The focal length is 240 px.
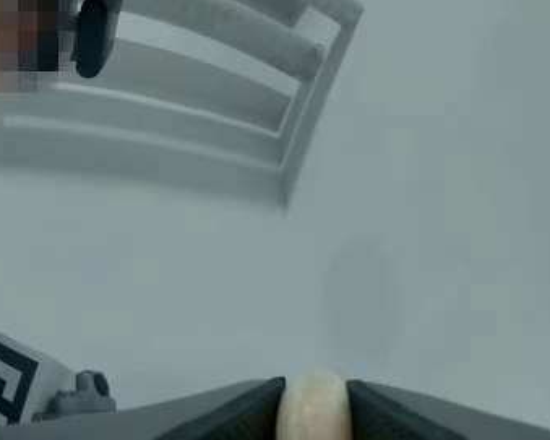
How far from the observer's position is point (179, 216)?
0.657 metres

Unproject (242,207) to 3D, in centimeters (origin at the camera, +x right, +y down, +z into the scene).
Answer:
(-10.0, -4.0, 76.2)

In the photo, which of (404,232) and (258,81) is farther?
(258,81)

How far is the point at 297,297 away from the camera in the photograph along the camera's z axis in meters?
0.678

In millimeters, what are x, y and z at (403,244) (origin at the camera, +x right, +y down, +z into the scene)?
(228, 40, 398)

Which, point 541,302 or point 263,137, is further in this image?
point 263,137

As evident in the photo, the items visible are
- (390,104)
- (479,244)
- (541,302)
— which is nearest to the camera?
(541,302)

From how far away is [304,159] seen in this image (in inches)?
30.43

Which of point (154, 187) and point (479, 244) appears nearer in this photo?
point (479, 244)

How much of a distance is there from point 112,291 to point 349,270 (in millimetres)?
539

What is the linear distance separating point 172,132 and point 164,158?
11.2 cm

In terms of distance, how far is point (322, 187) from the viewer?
0.657 m

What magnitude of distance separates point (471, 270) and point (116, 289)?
0.696m

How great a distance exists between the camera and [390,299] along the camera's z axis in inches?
15.57

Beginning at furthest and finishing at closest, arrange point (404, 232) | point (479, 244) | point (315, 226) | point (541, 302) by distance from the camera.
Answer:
1. point (315, 226)
2. point (404, 232)
3. point (479, 244)
4. point (541, 302)

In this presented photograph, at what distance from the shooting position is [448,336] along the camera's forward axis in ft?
0.926

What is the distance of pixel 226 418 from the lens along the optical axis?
2.41 inches

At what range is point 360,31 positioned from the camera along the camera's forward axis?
2.043 ft

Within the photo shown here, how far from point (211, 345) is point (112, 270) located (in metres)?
0.292

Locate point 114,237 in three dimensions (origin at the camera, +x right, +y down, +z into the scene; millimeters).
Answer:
(-392, 34, 560)

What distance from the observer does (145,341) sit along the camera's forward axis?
0.491 meters

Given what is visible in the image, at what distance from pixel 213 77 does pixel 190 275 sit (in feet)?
2.277

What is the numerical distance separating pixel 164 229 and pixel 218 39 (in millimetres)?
614
